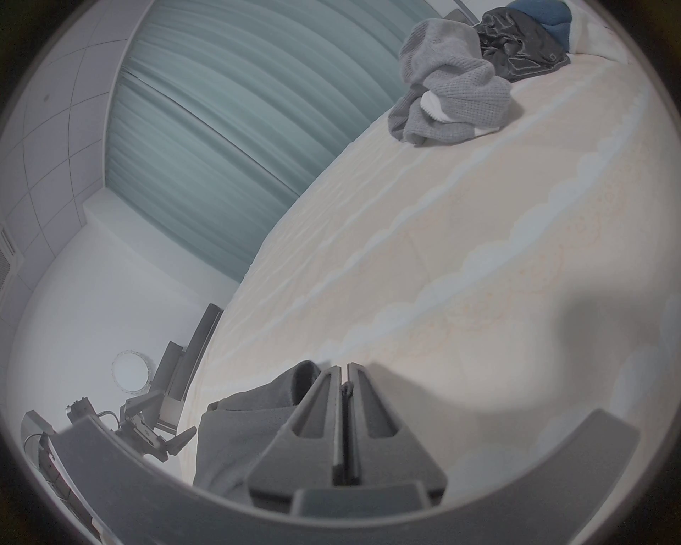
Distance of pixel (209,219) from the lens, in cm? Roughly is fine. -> 160 cm
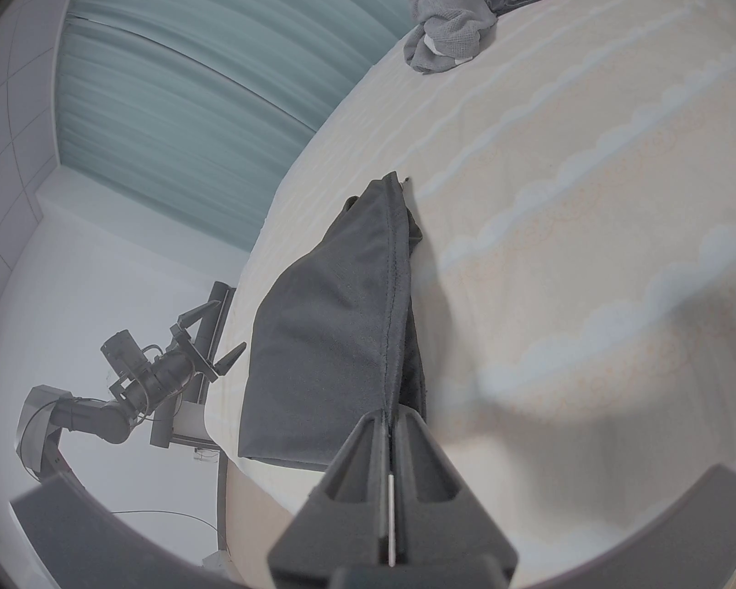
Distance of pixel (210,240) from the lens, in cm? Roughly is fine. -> 223 cm
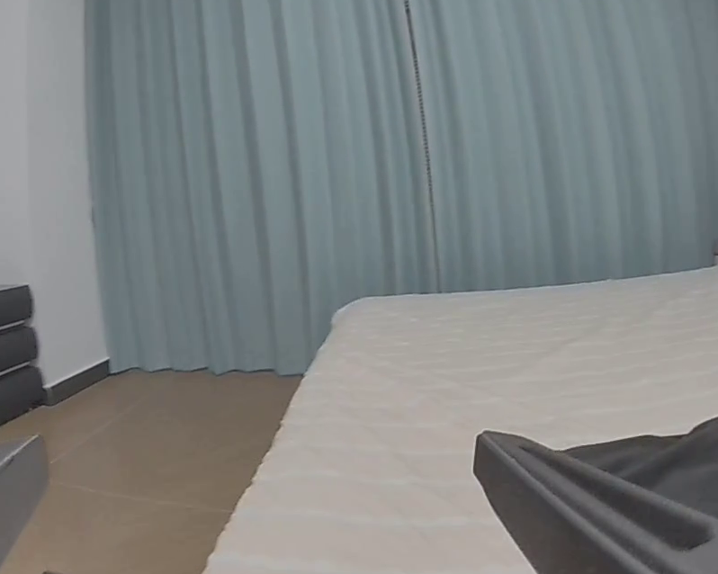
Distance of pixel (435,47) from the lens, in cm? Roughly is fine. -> 180 cm
